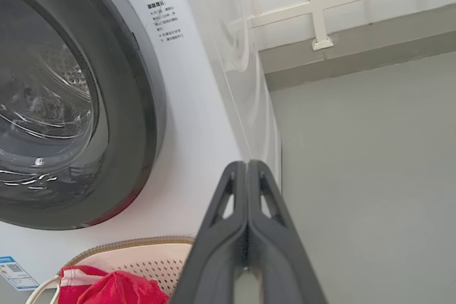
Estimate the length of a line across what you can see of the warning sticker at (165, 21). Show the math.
Real size ≈ 4.8 cm
Endpoints: (158, 0), (172, 40)
Size in the image = sqrt((172 - 158)^2 + (40 - 0)^2) = 42 px
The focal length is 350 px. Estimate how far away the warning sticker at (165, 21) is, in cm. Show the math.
Distance = focal length * real size / size in the image = 350 * 4.8 / 42 = 40.0 cm
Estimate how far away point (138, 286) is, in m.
0.52
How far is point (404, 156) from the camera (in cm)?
77.9
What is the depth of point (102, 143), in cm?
47.6
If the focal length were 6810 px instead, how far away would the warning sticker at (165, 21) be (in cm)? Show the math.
Distance = focal length * real size / size in the image = 6810 * 4.8 / 42 = 778.3 cm
